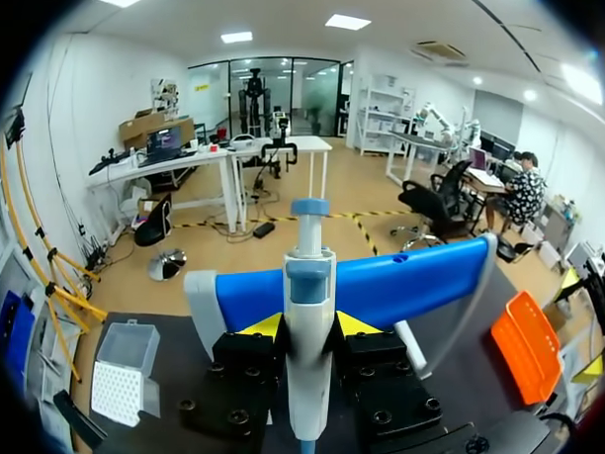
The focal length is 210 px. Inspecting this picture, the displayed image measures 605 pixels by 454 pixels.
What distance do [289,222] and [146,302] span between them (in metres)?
1.47

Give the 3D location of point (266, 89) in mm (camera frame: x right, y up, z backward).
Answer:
(-492, 1848, -2352)

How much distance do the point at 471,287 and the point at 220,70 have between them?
19.358 feet

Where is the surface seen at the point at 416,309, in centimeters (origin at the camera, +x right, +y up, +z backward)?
(10.5, -7.5, -16.2)

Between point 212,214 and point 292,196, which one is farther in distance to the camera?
point 292,196

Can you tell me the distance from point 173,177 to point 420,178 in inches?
154.41

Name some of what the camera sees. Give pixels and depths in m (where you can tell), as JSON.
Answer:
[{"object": "table", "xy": [174, 338], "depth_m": 0.312}, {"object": "pipette", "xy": [307, 286], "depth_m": 0.088}, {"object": "tip box", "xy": [121, 379]}, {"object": "orange tray", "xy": [525, 349]}, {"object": "blue holder", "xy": [416, 286], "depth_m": 0.151}]

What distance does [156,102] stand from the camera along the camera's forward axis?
8.586ft

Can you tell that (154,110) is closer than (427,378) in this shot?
No

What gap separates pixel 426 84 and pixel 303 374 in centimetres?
555.4

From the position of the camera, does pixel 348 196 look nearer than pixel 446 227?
No

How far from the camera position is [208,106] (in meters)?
4.35

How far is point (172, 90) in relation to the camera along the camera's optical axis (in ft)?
10.17

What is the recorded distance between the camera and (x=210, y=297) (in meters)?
0.11

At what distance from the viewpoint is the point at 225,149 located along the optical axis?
57.68 inches

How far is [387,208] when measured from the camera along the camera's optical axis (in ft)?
7.57

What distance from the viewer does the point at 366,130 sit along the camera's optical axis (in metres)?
3.84

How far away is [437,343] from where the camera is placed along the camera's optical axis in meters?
0.32
